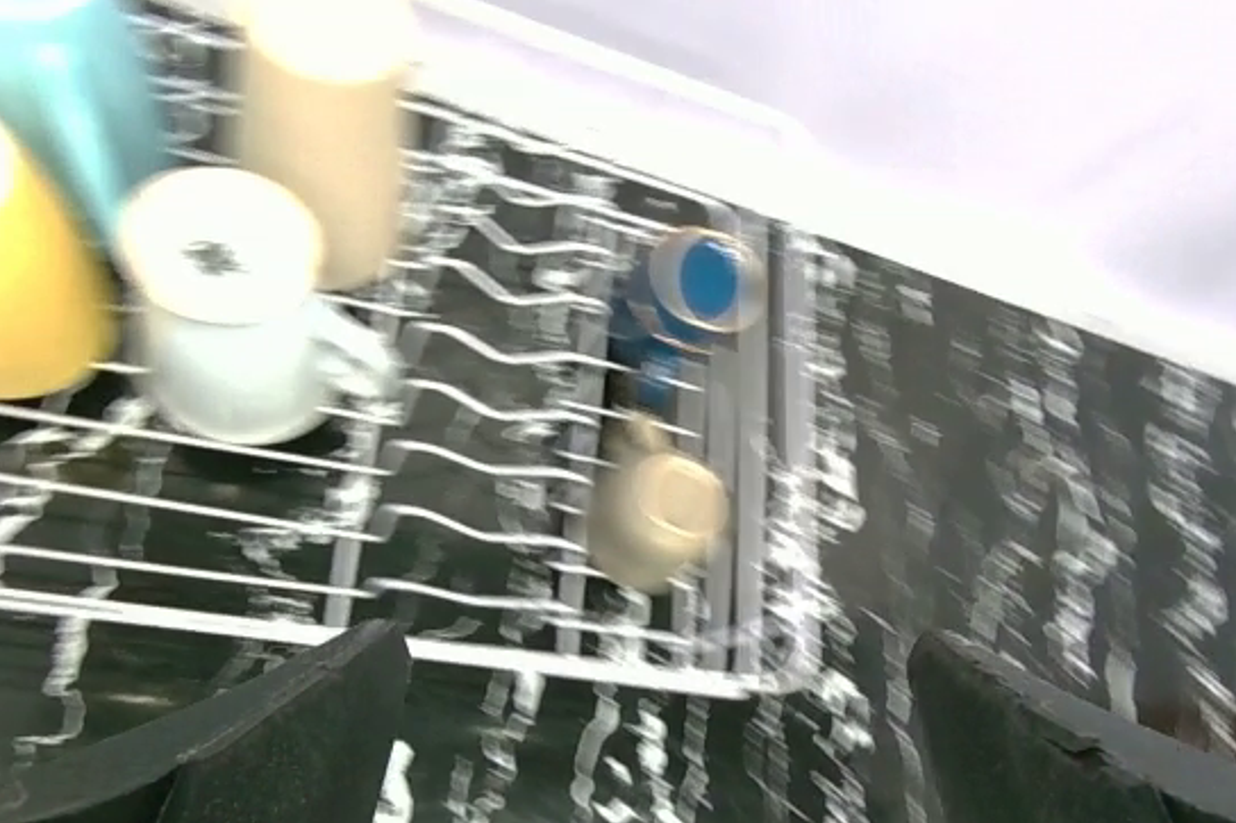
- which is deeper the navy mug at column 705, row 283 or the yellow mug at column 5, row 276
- the navy mug
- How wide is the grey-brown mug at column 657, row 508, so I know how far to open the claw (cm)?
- approx. 6.3 cm
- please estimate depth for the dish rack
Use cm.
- approx. 44.4 cm
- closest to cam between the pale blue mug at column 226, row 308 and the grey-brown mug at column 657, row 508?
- the pale blue mug
